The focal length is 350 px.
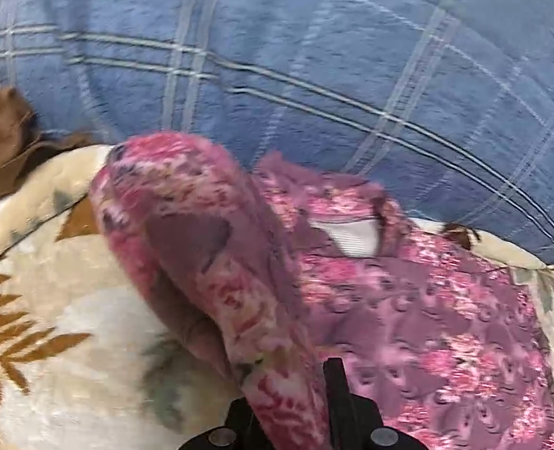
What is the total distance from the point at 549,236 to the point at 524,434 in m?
0.245

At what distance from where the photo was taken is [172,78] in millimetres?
212

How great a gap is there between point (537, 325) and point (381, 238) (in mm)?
233

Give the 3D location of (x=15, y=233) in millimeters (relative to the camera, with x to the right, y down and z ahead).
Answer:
(-184, -2, 198)

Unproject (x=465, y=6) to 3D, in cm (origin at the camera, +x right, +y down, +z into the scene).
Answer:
(12.2, -15.7, 18.2)

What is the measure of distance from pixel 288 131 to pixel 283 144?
0.011 m

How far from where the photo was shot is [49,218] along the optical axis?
215 millimetres

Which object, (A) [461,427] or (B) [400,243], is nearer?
(A) [461,427]

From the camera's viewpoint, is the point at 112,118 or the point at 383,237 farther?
the point at 383,237

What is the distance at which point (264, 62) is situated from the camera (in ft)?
0.695

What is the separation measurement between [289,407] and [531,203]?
0.362 metres

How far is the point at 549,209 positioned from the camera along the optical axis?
30.9cm

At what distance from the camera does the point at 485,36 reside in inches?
7.71

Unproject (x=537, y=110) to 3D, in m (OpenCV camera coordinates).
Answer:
(0.219, -0.110, 0.232)

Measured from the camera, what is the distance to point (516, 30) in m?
0.188

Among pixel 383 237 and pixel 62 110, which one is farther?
pixel 383 237

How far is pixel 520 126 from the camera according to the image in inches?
9.62

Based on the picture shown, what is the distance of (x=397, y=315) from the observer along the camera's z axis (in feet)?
0.796

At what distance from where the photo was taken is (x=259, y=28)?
0.195 metres

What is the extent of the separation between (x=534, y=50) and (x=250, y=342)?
29.0 cm

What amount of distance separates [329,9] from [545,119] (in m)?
0.211

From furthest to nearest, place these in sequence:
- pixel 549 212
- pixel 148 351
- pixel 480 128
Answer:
pixel 549 212 → pixel 480 128 → pixel 148 351

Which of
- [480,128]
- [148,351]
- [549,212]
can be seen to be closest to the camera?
[148,351]
